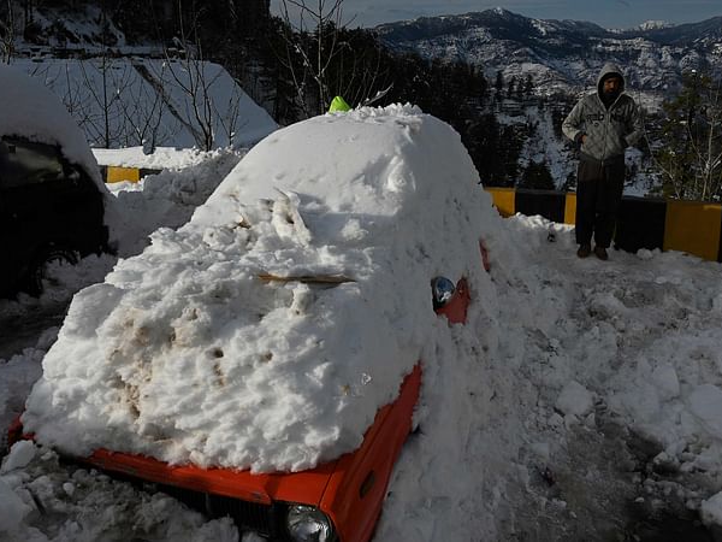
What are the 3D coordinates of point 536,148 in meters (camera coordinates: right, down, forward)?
(19.71, -13.76, 64.71)

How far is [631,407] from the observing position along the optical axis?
3.59 meters

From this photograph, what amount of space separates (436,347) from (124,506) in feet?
5.03

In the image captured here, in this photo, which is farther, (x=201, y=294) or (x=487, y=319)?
(x=487, y=319)

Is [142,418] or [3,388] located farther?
[3,388]

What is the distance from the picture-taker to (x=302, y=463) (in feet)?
6.48

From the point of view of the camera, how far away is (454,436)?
2802 mm

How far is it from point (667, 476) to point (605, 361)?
3.32 feet

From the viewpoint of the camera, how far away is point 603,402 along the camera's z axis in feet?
12.1

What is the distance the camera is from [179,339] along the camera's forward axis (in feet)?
7.53

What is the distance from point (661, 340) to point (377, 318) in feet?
8.97

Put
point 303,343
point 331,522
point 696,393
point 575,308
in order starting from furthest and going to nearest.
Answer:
point 575,308, point 696,393, point 303,343, point 331,522

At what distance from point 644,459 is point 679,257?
2.99 m

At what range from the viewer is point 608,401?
3.68m

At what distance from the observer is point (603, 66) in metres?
5.78

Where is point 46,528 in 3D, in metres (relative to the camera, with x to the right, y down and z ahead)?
(-1.09, 0.89, 1.97)

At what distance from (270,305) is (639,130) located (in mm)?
4499

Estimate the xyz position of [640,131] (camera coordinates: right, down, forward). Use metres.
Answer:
(2.64, -1.31, 5.44)

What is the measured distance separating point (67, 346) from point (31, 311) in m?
3.20

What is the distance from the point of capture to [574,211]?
6385 millimetres

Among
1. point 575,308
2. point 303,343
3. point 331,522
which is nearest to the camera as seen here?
point 331,522

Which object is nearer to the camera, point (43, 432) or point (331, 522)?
point (331, 522)

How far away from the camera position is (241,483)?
1947 mm
